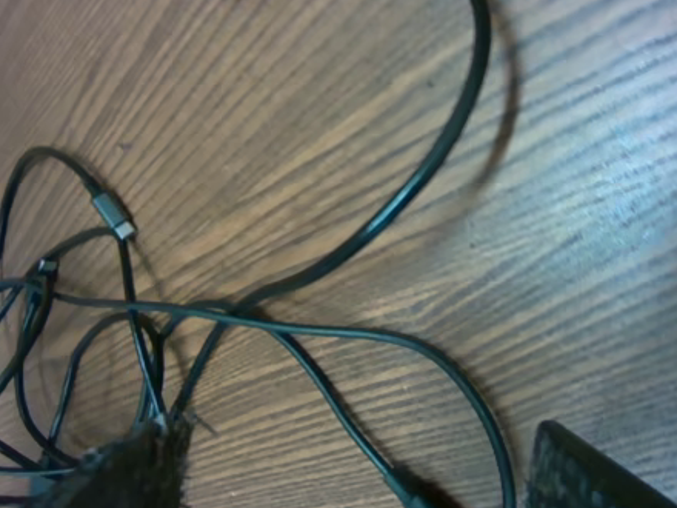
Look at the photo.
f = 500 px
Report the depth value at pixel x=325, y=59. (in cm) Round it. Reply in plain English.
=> The distance from the camera to pixel x=325, y=59 is 19 cm.
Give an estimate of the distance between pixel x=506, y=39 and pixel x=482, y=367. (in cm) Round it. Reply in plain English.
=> Pixel x=506, y=39 and pixel x=482, y=367 sit about 10 cm from each other.
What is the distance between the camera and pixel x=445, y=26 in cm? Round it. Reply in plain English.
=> As far as I can tell, pixel x=445, y=26 is 16 cm from the camera.
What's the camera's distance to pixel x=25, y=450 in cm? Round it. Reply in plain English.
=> Measured from the camera, pixel x=25, y=450 is 35 cm away.
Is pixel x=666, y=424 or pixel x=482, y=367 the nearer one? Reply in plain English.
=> Measured from the camera, the closer of pixel x=666, y=424 and pixel x=482, y=367 is pixel x=666, y=424.
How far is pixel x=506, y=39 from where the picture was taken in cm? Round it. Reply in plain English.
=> From where the picture was taken, pixel x=506, y=39 is about 15 cm away.
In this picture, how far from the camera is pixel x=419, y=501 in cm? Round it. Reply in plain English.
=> Pixel x=419, y=501 sits 17 cm from the camera.
